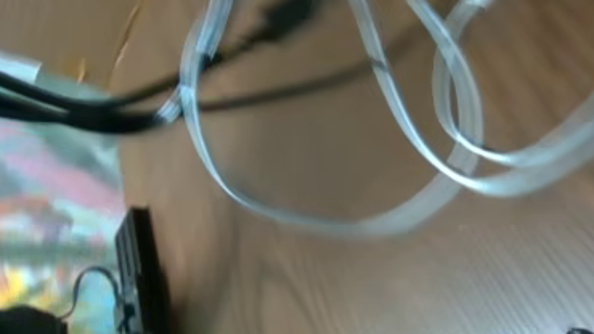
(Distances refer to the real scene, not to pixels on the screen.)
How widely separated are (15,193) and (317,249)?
34.45 inches

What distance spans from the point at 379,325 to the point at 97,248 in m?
1.05

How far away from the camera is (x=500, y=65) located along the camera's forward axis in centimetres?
27.3

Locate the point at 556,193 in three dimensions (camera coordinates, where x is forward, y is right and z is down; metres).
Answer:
(0.231, 0.120, 0.012)

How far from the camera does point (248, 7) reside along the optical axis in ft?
1.78

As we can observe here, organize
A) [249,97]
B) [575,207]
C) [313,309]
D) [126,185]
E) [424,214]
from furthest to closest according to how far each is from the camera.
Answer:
[126,185], [249,97], [313,309], [424,214], [575,207]

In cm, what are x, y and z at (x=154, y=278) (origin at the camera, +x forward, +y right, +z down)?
(58.4, -15.4, 12.3)

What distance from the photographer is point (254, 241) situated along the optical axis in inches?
17.39

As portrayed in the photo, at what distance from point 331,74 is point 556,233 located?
0.721ft

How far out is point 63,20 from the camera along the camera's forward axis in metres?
0.86

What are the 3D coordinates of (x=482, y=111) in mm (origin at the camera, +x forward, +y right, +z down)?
(276, 101, -30)

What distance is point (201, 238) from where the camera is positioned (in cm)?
52.7

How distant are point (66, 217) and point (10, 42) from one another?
406mm

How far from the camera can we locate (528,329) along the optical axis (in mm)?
227

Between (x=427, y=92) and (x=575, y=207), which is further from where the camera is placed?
(x=427, y=92)

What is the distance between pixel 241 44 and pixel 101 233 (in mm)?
804

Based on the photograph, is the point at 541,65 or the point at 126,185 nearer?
the point at 541,65

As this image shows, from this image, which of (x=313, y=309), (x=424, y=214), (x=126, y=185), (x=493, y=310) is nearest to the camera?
(x=493, y=310)

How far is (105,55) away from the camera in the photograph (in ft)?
2.99

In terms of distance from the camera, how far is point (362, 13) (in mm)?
384

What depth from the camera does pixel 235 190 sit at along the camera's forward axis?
1.604 ft

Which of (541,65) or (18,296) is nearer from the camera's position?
(541,65)

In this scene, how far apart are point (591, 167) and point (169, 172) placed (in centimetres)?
49.5
